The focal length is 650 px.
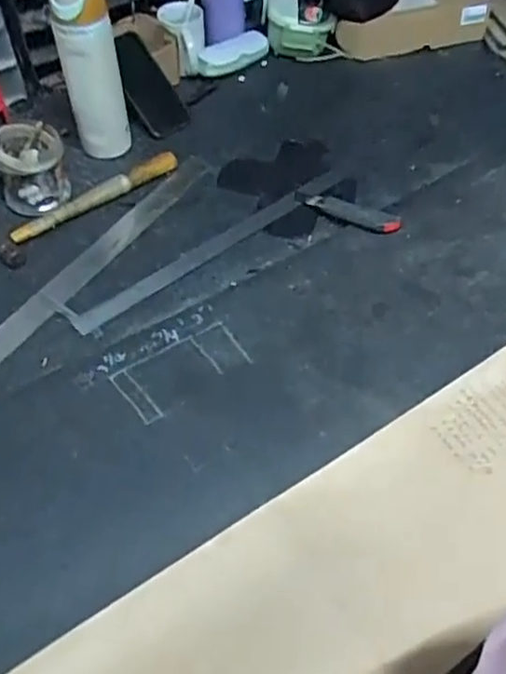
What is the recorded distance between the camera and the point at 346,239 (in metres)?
0.92

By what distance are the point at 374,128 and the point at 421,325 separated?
2.069 feet

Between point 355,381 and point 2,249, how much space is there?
0.51 meters

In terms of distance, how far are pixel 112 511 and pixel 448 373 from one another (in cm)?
42.9

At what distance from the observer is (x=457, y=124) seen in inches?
43.60

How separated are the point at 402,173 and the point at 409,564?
2.069 feet

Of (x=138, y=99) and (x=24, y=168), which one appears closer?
(x=24, y=168)

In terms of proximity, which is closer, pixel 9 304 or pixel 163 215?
pixel 9 304

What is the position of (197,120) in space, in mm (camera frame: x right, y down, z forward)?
(-92, -355, 1075)

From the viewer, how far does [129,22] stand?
1.10m

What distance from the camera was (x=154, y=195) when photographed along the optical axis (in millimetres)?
990

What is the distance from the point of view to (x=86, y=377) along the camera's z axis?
30.44 inches

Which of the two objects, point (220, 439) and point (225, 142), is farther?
point (225, 142)

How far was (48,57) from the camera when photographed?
110.0cm

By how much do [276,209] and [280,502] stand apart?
48.4 centimetres

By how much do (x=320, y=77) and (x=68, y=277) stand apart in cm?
63.2

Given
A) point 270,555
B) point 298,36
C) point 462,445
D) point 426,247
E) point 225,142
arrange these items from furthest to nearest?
point 298,36 > point 225,142 > point 426,247 > point 462,445 > point 270,555

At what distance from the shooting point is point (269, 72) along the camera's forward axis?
119.8 centimetres

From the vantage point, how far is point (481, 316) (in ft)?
2.78

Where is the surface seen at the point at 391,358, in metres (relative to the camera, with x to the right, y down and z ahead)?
(0.173, 0.027, 0.810)

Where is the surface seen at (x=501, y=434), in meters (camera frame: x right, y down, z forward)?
(0.285, 0.111, 0.739)

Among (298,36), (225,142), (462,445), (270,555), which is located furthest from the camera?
(298,36)

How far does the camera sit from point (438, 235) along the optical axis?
94.6 cm
